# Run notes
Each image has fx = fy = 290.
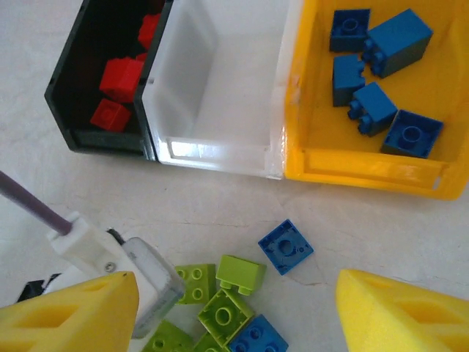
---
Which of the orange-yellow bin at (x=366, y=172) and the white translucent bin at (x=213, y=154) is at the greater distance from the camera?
the white translucent bin

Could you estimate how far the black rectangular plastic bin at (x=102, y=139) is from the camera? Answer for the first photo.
about 29.8 cm

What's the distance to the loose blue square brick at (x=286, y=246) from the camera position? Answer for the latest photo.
about 22.9 cm

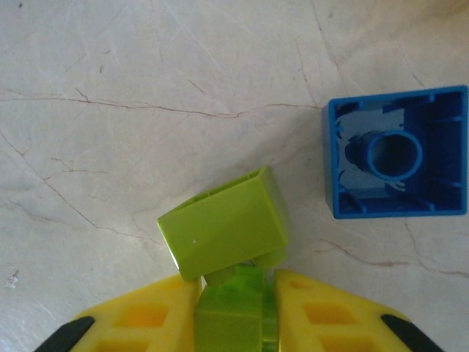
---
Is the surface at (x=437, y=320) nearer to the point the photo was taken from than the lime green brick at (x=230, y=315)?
no

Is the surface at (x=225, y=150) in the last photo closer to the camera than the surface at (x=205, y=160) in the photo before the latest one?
yes

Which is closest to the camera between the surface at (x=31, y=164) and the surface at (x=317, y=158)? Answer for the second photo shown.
the surface at (x=317, y=158)

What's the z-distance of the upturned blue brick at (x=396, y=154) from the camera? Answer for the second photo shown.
about 8.2 cm

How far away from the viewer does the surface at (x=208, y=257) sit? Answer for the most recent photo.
about 7.7 cm

